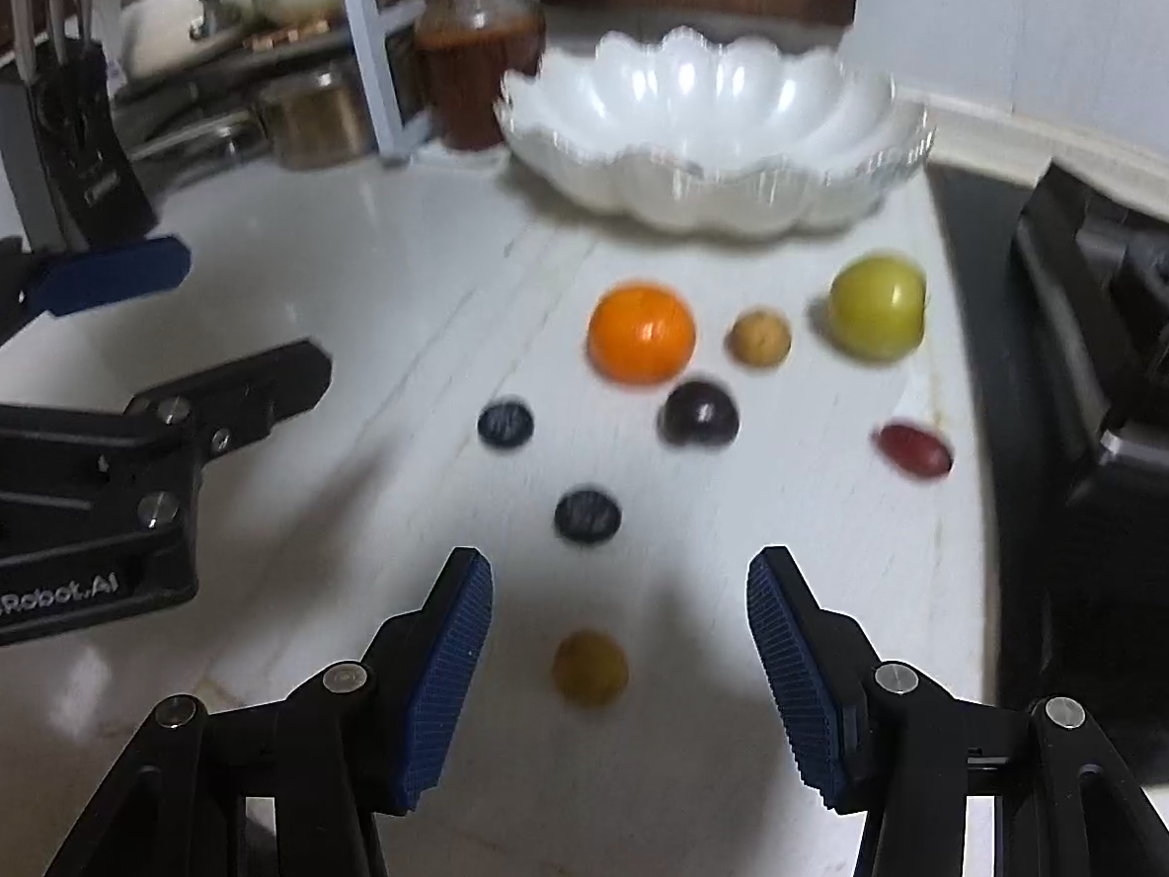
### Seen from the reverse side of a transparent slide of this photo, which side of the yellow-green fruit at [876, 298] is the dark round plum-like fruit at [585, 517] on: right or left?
Right.

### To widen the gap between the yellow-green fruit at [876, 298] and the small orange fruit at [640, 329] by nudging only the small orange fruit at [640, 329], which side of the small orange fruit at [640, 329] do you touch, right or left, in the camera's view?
Right.

